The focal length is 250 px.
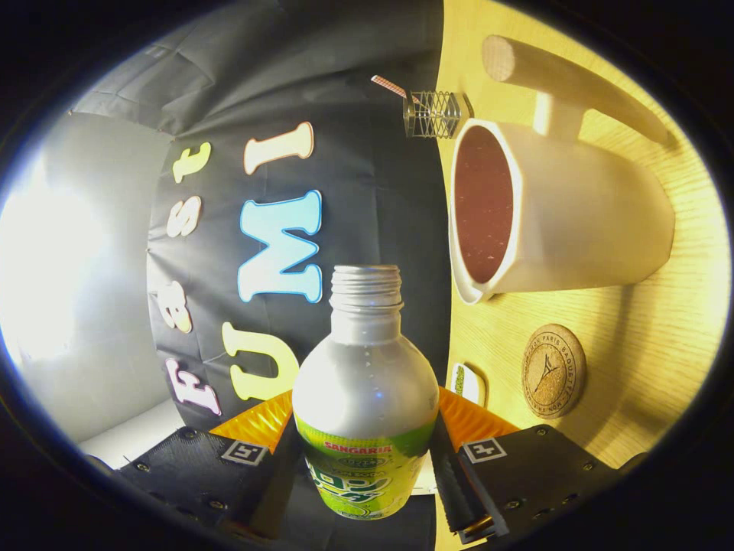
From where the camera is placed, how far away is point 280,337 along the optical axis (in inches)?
26.80

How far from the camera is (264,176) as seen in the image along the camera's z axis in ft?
2.29

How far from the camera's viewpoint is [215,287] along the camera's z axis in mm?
730

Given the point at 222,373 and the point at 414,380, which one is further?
the point at 222,373

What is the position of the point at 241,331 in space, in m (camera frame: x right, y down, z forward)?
(-0.398, 0.201, 0.709)

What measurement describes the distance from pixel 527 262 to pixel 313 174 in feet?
2.33

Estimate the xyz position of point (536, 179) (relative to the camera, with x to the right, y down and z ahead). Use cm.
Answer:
(5.5, -3.6, 6.2)

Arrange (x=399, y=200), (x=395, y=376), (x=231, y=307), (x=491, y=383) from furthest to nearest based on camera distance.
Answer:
(x=231, y=307)
(x=399, y=200)
(x=491, y=383)
(x=395, y=376)

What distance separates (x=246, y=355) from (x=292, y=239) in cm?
45.0

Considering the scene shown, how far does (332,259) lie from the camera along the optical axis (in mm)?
650

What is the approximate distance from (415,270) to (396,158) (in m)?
0.36

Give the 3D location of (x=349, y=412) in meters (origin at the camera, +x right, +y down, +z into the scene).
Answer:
(-0.007, 0.056, 0.077)

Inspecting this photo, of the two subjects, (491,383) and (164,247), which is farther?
(164,247)

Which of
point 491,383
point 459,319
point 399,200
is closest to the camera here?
point 491,383

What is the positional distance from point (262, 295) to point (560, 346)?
71.2 cm

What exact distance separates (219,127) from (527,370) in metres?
1.27

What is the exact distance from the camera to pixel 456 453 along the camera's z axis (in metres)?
0.06

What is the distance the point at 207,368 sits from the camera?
754 mm

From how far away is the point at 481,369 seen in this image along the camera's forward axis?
0.30 meters

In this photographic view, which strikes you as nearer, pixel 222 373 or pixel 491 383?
pixel 491 383

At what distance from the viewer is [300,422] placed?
8.6 centimetres

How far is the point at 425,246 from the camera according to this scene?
1.994 feet

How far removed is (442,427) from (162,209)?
50.33 inches
